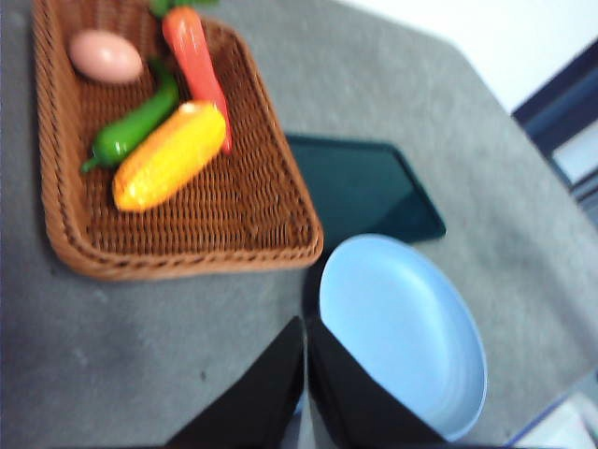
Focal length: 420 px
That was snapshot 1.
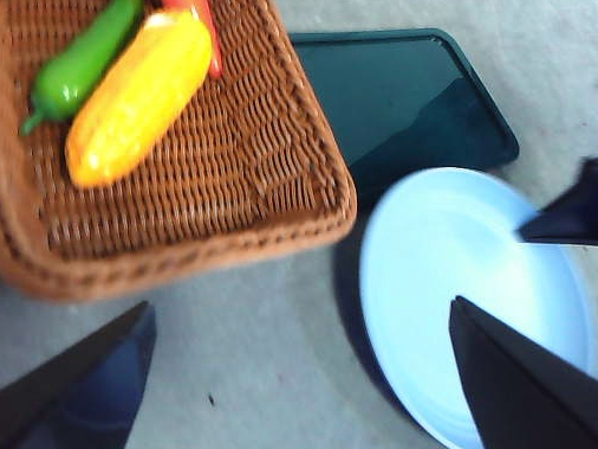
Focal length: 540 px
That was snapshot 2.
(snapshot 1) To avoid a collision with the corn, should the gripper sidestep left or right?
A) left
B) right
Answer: B)
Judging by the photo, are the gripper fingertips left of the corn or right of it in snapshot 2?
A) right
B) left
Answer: A)
